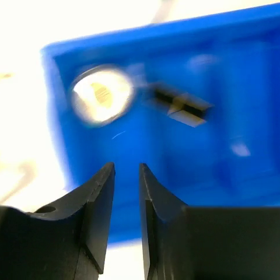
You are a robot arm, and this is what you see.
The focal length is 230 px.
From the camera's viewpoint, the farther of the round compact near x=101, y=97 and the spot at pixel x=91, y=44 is the round compact near x=101, y=97.
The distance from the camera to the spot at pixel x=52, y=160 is 0.29 m.
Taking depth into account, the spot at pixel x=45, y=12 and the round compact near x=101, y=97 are 0.12 m apart.
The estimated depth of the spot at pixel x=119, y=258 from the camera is 0.32 m.
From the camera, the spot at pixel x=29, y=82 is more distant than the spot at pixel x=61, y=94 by 0.07 m.
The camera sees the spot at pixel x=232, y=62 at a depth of 0.29 m.
